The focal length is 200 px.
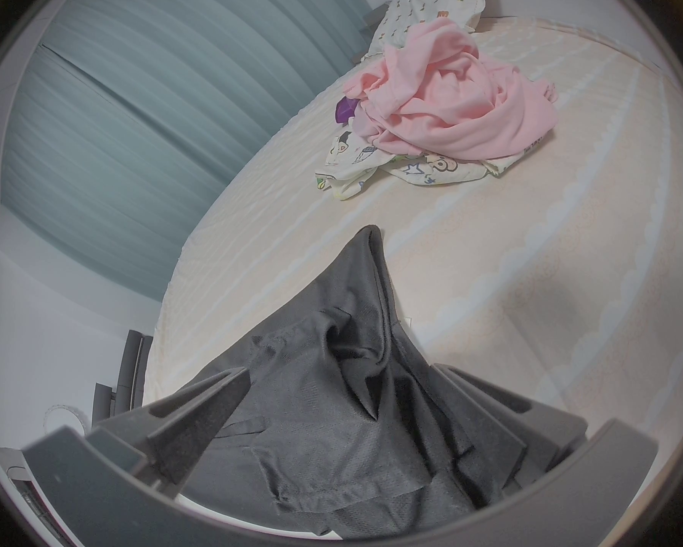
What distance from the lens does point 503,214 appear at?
0.127 meters

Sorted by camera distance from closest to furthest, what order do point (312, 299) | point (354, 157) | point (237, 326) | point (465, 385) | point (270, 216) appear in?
point (465, 385), point (312, 299), point (354, 157), point (237, 326), point (270, 216)

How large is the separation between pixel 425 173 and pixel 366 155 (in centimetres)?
6.9

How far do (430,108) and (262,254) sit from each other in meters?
0.300

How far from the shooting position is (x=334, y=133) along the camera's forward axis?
38.5 centimetres

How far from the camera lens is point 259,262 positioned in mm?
314

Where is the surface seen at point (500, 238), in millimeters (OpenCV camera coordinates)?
(118, -25, 123)

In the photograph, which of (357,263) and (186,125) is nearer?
(357,263)

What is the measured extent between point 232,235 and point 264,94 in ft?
3.801

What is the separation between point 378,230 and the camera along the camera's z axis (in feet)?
0.605

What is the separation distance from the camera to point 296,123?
27.62 inches

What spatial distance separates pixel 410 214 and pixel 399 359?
128 millimetres

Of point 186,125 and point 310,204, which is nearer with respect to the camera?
point 310,204

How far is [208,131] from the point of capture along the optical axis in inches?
38.61

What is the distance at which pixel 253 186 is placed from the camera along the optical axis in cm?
59.5

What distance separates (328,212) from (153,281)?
2434mm

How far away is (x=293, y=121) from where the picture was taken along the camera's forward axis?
787mm

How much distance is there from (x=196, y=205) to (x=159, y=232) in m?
0.481

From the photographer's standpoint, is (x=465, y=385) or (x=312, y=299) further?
(x=312, y=299)

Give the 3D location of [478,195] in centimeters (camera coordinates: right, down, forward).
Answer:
(12.0, -6.7, 14.6)

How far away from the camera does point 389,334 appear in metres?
0.133

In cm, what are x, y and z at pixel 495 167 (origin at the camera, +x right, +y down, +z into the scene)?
(13.5, -9.1, 13.5)

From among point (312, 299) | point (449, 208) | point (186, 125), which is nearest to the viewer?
point (449, 208)
